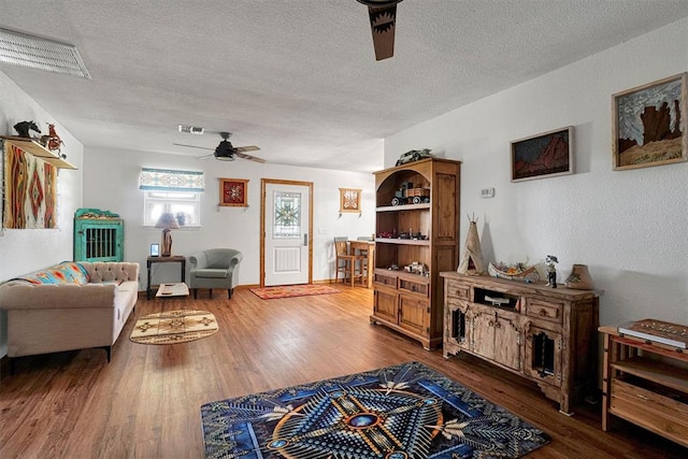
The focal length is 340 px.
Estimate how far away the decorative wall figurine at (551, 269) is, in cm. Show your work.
Edges: (552, 255), (552, 287)
Actual size ~ 25.4 cm
Apparent size = 287 - 255 = 32 px
Depth = focal length * actual size / apparent size = 340 * 25.4 / 32 = 269.9 cm
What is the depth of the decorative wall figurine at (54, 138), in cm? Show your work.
Edges: (47, 124), (66, 158)
Actual size ~ 41.0 cm
Apparent size = sqrt((66 - 47)**2 + (158 - 124)**2) = 39 px
Depth = focal length * actual size / apparent size = 340 * 41.0 / 39 = 357.4 cm
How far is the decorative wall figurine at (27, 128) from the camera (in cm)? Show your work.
Edges: (14, 129), (40, 129)
Actual size ~ 23.4 cm
Apparent size = 40 - 14 = 26 px
Depth = focal length * actual size / apparent size = 340 * 23.4 / 26 = 306.0 cm
